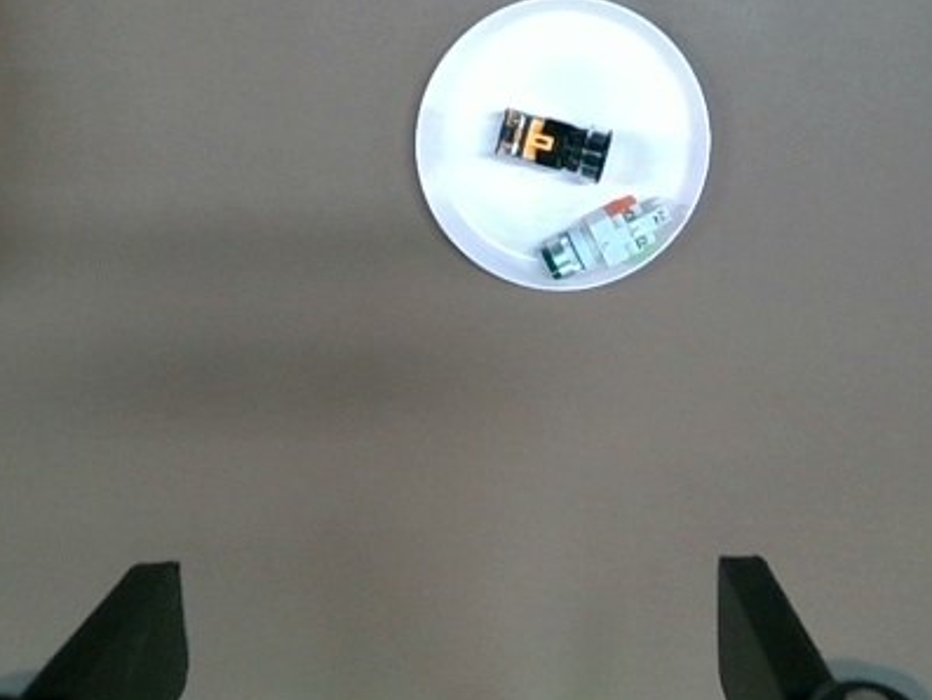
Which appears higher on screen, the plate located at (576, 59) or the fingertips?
The plate located at (576, 59).
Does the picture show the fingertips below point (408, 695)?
No.
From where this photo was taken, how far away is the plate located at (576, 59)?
22.4 inches.
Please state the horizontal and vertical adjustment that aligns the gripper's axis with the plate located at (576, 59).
Right by 2.2 inches, then up by 5.0 inches.
